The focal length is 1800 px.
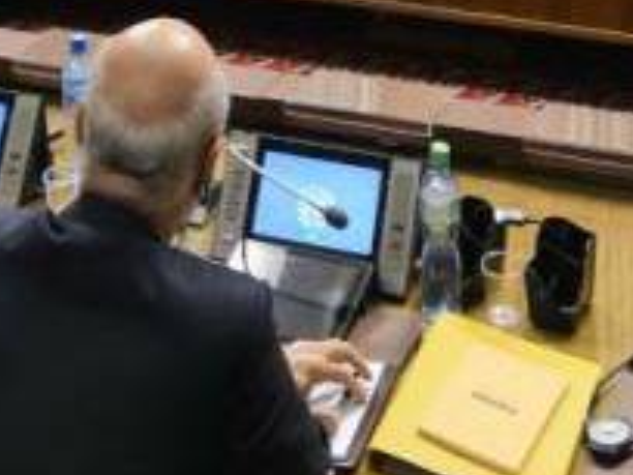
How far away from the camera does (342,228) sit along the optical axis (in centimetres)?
229

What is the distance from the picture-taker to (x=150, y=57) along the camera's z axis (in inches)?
67.5

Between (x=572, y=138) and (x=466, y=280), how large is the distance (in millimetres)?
374

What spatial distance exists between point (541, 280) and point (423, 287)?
0.15 metres

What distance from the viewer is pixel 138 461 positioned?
5.30ft

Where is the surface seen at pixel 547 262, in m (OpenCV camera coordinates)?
(0.29, 0.03, 2.27)

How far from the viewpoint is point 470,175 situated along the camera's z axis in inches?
104

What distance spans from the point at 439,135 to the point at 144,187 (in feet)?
3.32

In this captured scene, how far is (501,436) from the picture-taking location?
6.43 ft

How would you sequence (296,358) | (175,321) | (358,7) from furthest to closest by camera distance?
(358,7)
(296,358)
(175,321)

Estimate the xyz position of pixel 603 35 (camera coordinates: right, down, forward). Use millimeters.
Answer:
(814, -575, 5160)

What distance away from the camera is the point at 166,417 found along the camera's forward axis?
1.61 metres

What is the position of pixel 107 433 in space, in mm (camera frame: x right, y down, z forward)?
(-188, 175, 1611)

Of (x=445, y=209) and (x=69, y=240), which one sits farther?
(x=445, y=209)

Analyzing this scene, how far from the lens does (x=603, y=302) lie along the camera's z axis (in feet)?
7.61

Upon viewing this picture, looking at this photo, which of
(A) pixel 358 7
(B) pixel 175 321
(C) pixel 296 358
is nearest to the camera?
(B) pixel 175 321

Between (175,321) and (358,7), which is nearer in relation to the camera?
(175,321)

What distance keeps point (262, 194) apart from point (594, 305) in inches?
17.9

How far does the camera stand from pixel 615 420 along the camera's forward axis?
204 cm

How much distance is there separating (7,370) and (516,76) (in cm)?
370

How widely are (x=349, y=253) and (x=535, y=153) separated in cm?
42

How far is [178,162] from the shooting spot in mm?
1692
